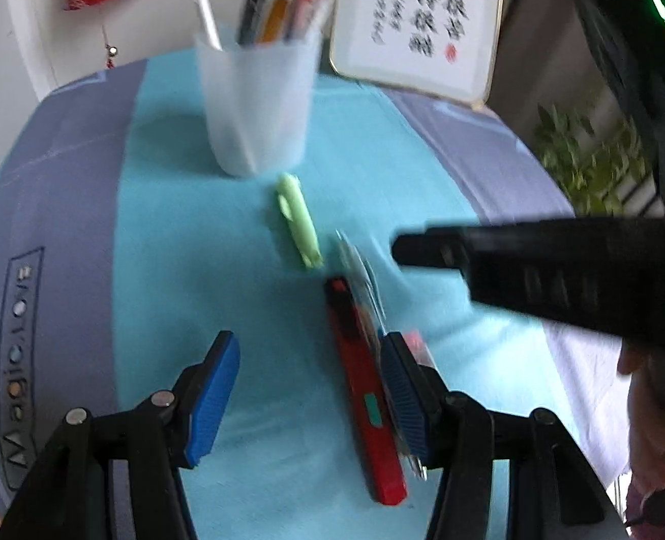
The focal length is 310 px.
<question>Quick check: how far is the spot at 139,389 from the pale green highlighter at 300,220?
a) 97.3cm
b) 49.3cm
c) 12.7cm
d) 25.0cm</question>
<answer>c)</answer>
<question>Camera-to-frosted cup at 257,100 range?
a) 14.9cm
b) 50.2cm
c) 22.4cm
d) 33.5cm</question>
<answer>a)</answer>
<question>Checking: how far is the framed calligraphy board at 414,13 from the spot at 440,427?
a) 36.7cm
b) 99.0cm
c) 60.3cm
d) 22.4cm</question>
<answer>a)</answer>
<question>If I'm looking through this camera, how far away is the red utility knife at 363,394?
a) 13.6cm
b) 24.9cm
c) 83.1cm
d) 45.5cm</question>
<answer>a)</answer>
